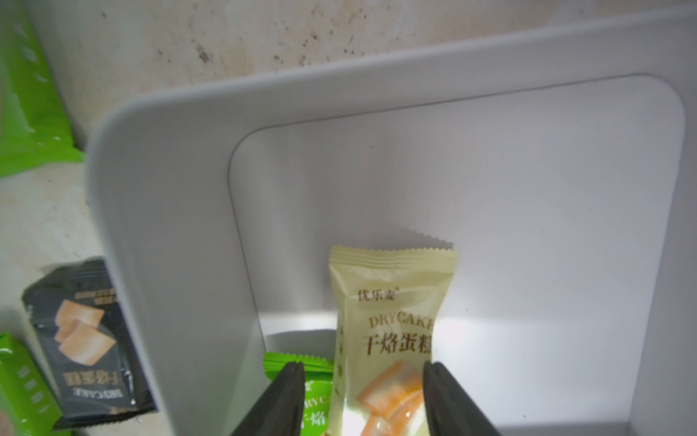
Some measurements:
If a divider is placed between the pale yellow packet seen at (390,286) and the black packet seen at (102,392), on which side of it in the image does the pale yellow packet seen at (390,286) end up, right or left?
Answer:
right
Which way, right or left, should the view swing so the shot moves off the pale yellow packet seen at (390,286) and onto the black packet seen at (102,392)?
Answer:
left
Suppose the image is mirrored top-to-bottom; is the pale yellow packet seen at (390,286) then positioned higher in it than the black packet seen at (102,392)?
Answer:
no
